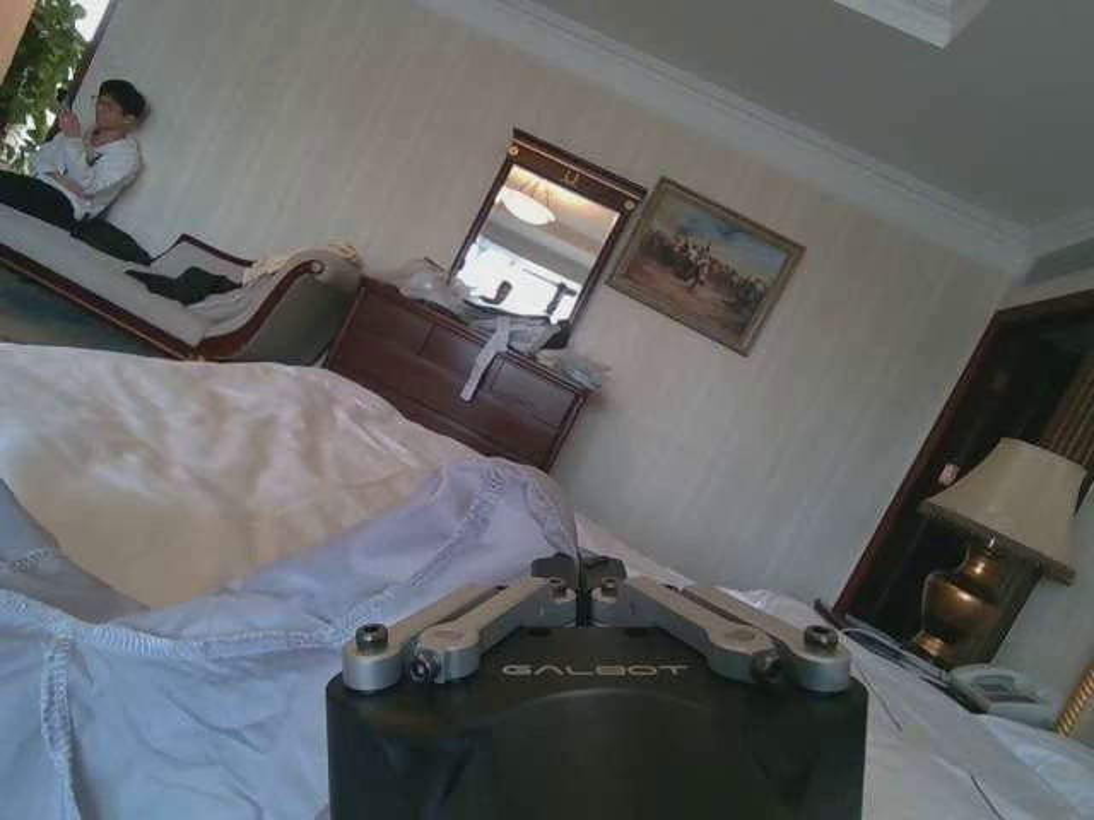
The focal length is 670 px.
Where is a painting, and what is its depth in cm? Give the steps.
Position in the image: (701, 263)
Endpoints: (634, 229), (776, 302)
Size in pixels = √((776 − 634)² + (302 − 229)²) = 160 px
True size ≈ 80.3 cm
Depth = focal length × true size / size in pixels = 670 × 80.3 / 160 = 336.3 cm
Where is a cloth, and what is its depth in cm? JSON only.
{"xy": [99, 169], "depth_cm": 349.4}
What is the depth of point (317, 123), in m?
3.594
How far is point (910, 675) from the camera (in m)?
1.269
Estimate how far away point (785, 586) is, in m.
3.392
